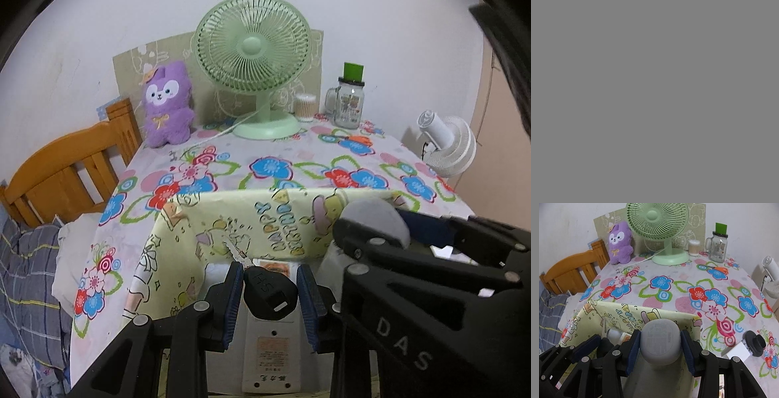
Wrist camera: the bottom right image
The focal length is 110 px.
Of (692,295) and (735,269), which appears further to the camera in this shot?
(735,269)

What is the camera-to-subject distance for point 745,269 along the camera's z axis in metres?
0.55

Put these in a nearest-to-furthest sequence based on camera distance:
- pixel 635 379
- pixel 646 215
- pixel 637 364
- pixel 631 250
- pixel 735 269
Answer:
pixel 635 379 → pixel 637 364 → pixel 646 215 → pixel 735 269 → pixel 631 250

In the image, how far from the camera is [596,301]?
16.6 centimetres

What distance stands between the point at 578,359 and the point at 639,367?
0.12 meters

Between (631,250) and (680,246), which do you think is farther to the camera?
(680,246)

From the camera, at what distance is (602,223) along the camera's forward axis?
41.7 cm

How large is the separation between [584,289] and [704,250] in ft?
2.97

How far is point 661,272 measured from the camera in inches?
15.32

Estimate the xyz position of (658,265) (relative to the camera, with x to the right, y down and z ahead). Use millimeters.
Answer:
(-3, -143, 429)

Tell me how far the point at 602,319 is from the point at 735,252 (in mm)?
738

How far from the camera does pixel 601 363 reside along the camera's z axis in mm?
64

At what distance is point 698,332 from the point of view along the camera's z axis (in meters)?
0.11

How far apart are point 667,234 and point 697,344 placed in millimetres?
355

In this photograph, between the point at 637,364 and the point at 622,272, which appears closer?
the point at 637,364

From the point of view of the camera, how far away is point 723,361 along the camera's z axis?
6.4 centimetres

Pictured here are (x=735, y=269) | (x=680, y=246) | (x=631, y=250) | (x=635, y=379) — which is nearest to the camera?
(x=635, y=379)

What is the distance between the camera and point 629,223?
310 mm

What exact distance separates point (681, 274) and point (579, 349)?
359 mm

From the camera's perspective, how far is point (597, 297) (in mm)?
331

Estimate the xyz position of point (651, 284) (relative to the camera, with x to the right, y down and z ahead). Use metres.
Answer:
(-0.024, -0.049, 0.335)

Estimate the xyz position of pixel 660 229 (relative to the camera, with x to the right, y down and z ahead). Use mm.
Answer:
(4, -231, 294)

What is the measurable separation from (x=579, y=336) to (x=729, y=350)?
0.29 m
